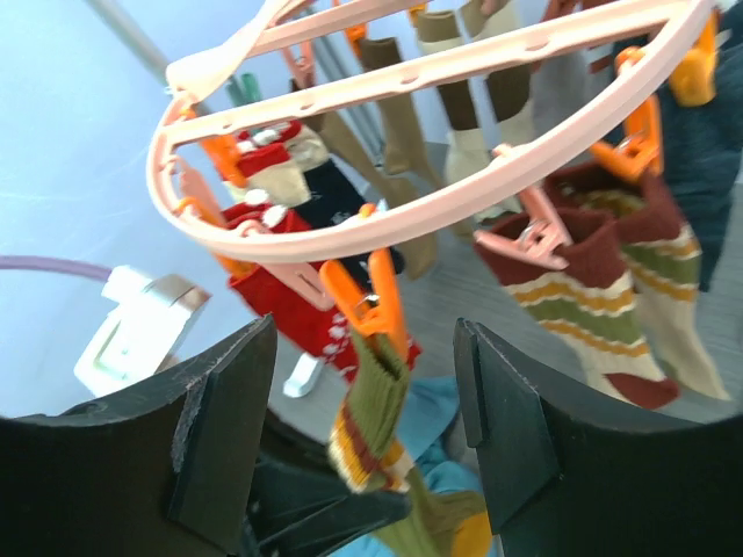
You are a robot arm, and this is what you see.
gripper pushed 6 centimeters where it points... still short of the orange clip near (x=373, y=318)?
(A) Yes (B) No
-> B
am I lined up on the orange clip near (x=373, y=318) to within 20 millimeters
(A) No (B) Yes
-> A
